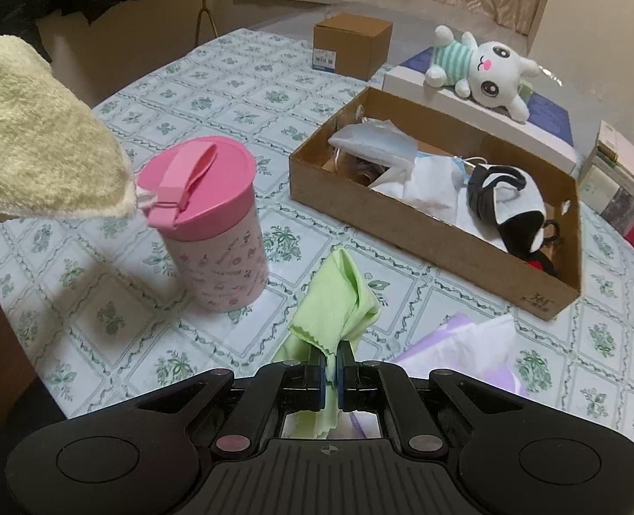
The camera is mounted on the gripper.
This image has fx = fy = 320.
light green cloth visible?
yes
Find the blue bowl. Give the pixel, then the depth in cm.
No blue bowl in view, so I can't say.
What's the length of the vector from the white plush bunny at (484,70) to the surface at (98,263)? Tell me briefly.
Approximately 60 centimetres.
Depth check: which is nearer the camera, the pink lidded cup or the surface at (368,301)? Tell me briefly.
The nearer one is the surface at (368,301).
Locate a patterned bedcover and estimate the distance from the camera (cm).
(132,318), 29 centimetres
